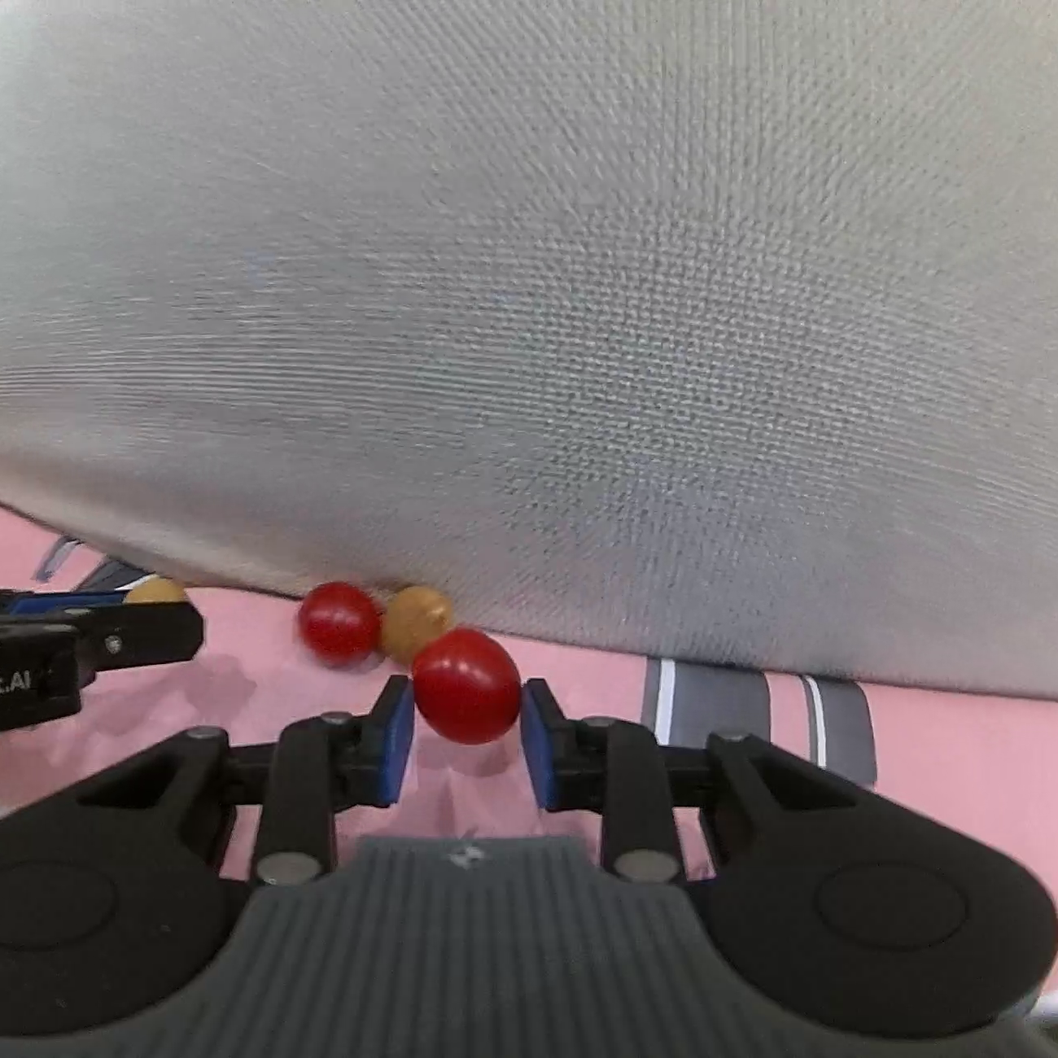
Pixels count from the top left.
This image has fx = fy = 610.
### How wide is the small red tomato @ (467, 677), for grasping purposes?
About 2.4 cm.

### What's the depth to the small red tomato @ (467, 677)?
The depth is 13.1 cm.

